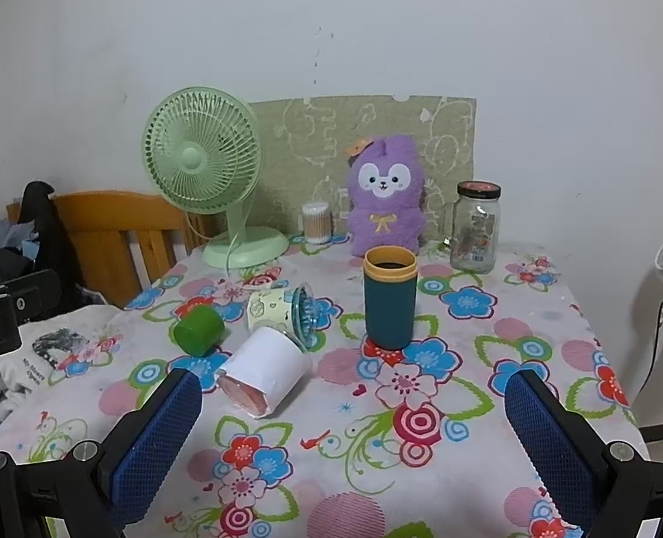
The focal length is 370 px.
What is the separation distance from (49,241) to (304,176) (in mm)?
757

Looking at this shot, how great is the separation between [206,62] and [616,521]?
0.86 m

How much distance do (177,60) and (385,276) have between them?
0.69 meters

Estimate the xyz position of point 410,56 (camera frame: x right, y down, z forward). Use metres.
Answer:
(0.140, -0.393, 0.582)

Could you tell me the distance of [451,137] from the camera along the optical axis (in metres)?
0.63

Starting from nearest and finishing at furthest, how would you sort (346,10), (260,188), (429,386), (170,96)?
(429,386) → (170,96) → (346,10) → (260,188)

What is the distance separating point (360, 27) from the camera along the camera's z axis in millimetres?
576

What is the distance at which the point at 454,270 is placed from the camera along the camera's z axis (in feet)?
1.96

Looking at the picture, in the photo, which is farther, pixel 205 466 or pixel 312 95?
pixel 312 95

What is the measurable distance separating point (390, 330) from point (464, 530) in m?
0.24

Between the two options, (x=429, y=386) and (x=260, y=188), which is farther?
(x=260, y=188)

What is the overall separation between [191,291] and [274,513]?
16.70 inches

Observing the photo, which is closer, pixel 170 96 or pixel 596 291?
pixel 170 96

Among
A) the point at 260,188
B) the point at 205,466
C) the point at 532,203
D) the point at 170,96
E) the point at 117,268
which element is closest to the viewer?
the point at 205,466

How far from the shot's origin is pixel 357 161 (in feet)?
2.12

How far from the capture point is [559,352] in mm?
377

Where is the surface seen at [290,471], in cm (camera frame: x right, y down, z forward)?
(-3.7, 17.4, 28.0)

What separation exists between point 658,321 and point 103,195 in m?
1.34

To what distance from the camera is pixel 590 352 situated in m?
0.37

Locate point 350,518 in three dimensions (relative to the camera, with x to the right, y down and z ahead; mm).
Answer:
(12, 192, 235)

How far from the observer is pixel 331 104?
659mm

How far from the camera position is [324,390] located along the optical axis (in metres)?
0.37

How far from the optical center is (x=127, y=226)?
0.85m
